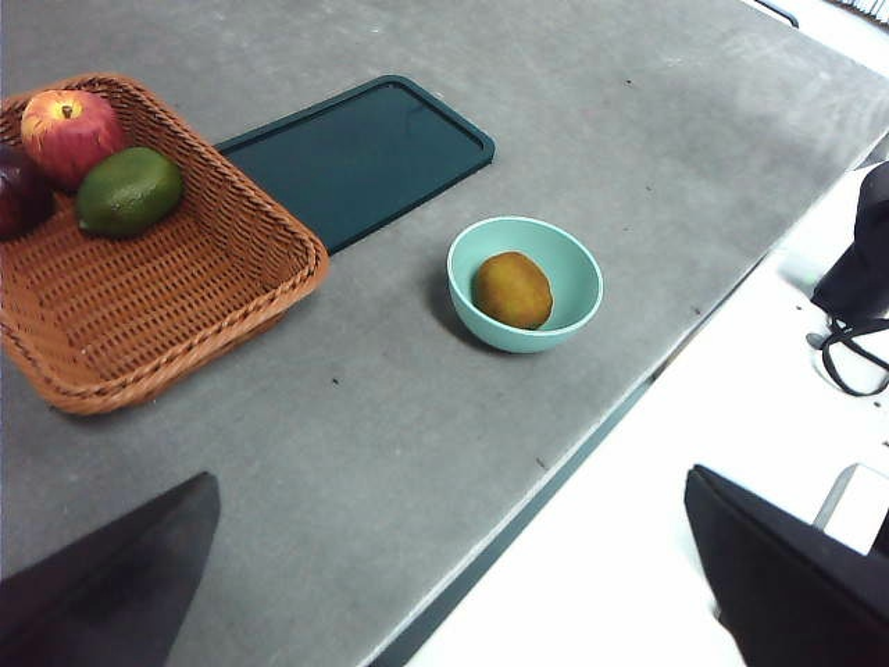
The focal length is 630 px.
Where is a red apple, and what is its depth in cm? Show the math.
Position in the image: (72, 131)
Edges: (35, 160), (105, 98)
Apparent size = √((105 − 35)² + (160 − 98)²) = 94 px
Actual size ≈ 6.9 cm
Distance from the camera = focal length × actual size / apparent size = 630 × 6.9 / 94 = 46.2 cm
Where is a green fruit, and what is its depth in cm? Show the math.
Position in the image: (134, 186)
Edges: (79, 226), (171, 162)
Apparent size = √((171 − 79)² + (226 − 162)²) = 112 px
Actual size ≈ 8.1 cm
Distance from the camera = focal length × actual size / apparent size = 630 × 8.1 / 112 = 45.6 cm
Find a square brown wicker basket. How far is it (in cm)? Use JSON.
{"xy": [106, 320], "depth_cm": 44.6}
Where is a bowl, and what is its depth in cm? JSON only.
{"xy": [570, 264], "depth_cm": 51.0}
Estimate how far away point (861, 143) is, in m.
0.777
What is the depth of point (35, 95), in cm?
48.6
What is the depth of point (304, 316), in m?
0.487
